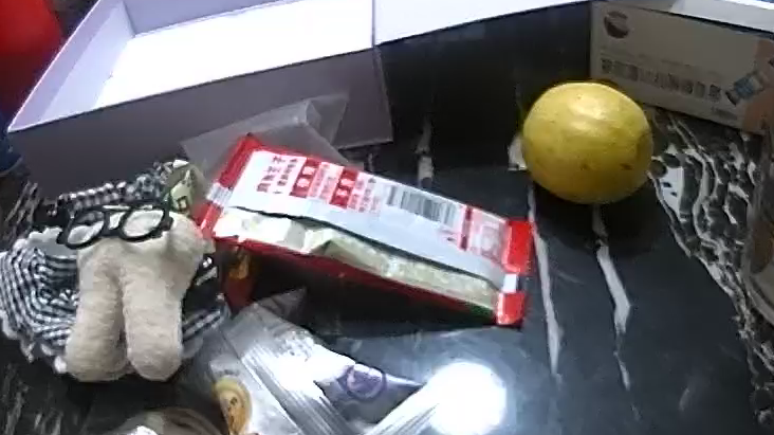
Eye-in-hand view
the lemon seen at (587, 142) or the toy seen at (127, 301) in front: toy
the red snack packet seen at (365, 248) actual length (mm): 139
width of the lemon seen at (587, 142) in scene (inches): 2.4
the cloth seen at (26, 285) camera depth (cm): 24.7
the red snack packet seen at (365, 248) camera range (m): 0.257
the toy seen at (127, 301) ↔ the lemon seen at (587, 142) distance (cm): 18.9
